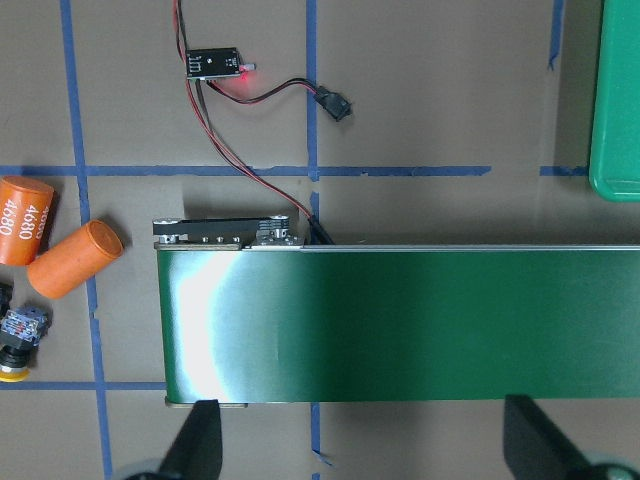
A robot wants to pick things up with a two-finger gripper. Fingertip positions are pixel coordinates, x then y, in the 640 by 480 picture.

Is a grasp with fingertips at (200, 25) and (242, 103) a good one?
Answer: No

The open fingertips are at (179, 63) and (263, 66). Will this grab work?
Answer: Yes

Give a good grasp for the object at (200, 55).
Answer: [[218, 38], [225, 91]]

